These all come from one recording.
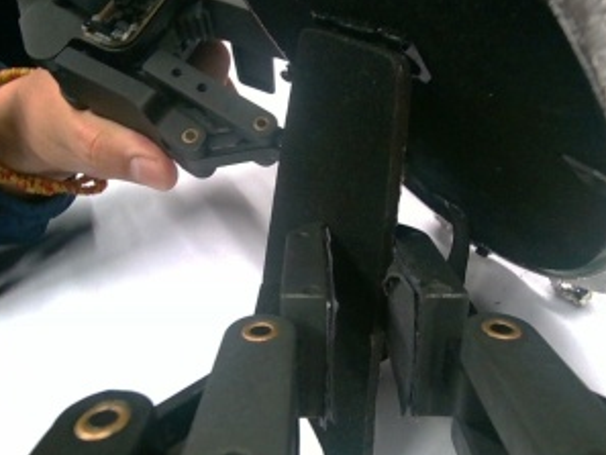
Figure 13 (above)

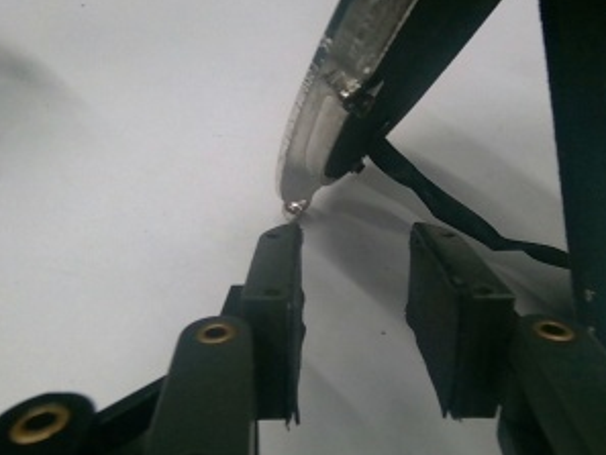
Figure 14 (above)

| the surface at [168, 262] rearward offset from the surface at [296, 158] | 1.3 inches. |
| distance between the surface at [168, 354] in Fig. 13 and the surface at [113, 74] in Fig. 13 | 4.8 inches. |
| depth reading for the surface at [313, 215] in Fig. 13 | 4.2 inches. |
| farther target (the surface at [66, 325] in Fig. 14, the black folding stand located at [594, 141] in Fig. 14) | The surface at [66, 325] in Fig. 14. |
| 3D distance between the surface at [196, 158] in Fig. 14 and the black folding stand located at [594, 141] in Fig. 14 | 6.2 inches. |
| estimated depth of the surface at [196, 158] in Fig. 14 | 8.2 inches. |
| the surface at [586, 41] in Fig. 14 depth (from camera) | 3.8 inches. |
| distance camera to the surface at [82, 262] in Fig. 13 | 10.9 inches. |
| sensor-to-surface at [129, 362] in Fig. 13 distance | 8.2 inches. |
